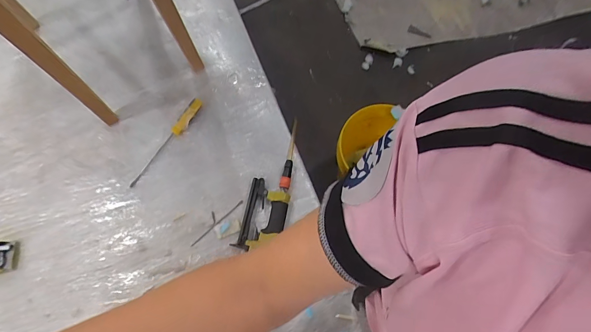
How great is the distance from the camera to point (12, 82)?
3.110 feet

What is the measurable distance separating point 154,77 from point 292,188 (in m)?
0.526

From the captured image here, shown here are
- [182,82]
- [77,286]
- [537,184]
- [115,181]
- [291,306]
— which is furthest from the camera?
[182,82]

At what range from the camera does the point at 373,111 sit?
4.179ft

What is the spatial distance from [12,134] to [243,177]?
0.641 meters

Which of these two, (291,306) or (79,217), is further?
(79,217)

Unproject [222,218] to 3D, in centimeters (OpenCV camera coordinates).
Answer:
(-18.6, 13.3, 87.2)

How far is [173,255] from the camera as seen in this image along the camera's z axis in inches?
32.73

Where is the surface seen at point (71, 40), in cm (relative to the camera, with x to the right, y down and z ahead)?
(-68.2, -38.2, 104.3)

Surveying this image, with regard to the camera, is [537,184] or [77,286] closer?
[537,184]

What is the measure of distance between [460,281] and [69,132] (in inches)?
40.47

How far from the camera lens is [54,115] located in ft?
3.206

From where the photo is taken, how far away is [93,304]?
79.2 cm

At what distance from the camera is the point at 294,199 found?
0.877 metres

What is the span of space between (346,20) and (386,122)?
0.780m

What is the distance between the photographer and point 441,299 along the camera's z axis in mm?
224

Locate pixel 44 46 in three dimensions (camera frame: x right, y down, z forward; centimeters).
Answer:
(-50.2, -23.9, 68.7)

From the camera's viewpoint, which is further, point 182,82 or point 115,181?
point 182,82

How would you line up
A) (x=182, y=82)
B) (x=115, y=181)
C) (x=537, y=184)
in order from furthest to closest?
(x=182, y=82)
(x=115, y=181)
(x=537, y=184)

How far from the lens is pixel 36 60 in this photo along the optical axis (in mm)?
696

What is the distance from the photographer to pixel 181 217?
2.854 feet

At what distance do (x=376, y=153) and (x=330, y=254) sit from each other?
0.084m

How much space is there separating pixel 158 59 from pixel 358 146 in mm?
831
